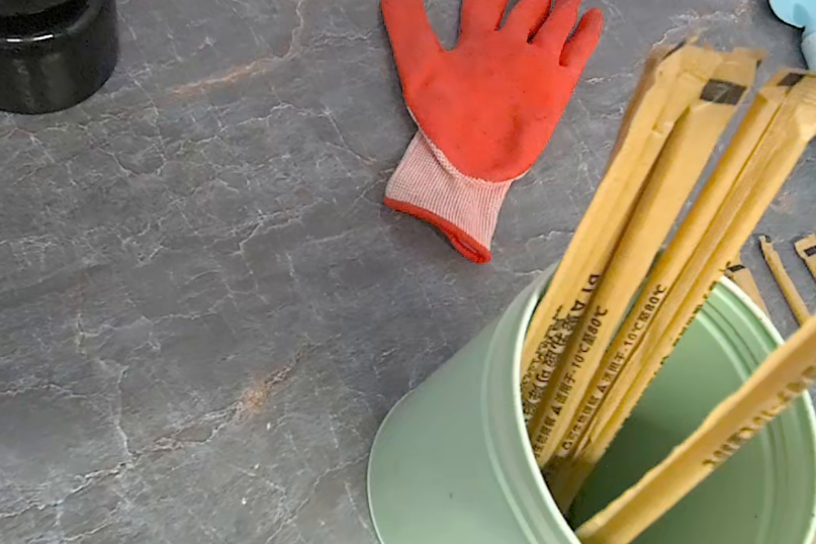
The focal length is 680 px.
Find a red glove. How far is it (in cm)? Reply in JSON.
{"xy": [488, 91], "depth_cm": 41.9}
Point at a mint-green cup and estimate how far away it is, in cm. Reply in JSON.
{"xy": [475, 533], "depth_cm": 22.1}
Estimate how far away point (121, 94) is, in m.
0.37
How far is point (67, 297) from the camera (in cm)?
32.6
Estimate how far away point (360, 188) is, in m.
0.39
